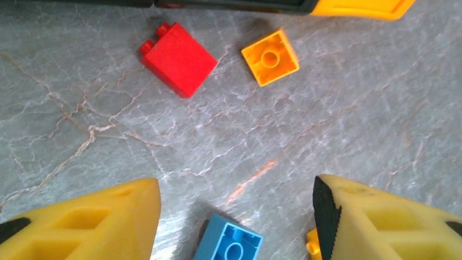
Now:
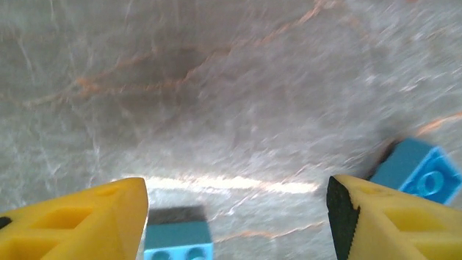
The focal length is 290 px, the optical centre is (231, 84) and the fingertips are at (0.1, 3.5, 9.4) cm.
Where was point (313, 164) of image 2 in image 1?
out of view
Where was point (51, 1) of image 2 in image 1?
out of view
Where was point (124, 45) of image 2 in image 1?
out of view
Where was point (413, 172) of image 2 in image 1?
[217, 245]
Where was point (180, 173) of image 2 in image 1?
out of view
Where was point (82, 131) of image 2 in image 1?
out of view
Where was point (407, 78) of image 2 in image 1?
[201, 163]
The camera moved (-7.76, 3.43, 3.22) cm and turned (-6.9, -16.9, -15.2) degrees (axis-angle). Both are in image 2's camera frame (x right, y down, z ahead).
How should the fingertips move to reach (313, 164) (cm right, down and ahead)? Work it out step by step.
In image 1: out of view, so can't triangulate
Depth by eye ≈ 16.3 cm
Right of the camera = (x − centre x) × depth / focal length = (313 − 231) × 16.3 / 290 = 4.6 cm
Down from the camera = (y − centre y) × depth / focal length = (164 − 84) × 16.3 / 290 = 4.5 cm
Offset = (right, down, depth) − fingertips = (4.6, 4.5, 16.3) − (0.1, 3.5, 9.4) = (4.5, 1.0, 6.9) cm
Between the fingers? no
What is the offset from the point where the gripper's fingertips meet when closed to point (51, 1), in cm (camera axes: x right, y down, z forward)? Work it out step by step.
In image 1: out of view, so can't triangulate
Depth by eye ≈ 12.6 cm
Right of the camera = (x − centre x) × depth / focal length = (51 − 231) × 12.6 / 290 = -7.8 cm
Down from the camera = (y − centre y) × depth / focal length = (1 − 84) × 12.6 / 290 = -3.6 cm
Offset = (right, down, depth) − fingertips = (-7.8, -3.6, 12.6) − (0.1, 3.5, 9.4) = (-7.9, -7.1, 3.2) cm
Between the fingers? no
